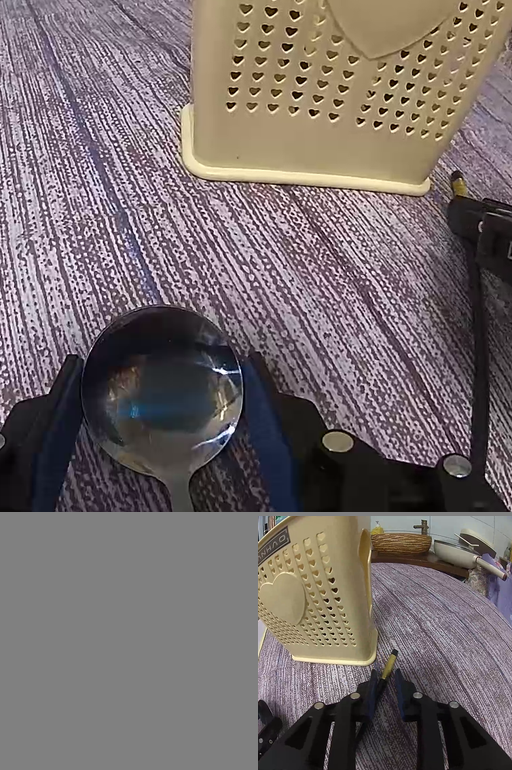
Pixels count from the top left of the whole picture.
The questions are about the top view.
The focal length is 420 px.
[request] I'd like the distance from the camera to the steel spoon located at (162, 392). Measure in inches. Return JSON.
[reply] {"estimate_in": 4.0}
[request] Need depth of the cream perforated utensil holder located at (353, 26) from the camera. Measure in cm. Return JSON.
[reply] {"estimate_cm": 13.2}
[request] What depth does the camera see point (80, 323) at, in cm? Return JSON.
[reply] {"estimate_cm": 12.9}
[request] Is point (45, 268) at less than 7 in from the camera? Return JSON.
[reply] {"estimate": true}
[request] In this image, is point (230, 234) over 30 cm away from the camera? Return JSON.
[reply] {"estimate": false}
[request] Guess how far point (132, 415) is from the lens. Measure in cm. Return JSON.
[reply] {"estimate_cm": 10.0}
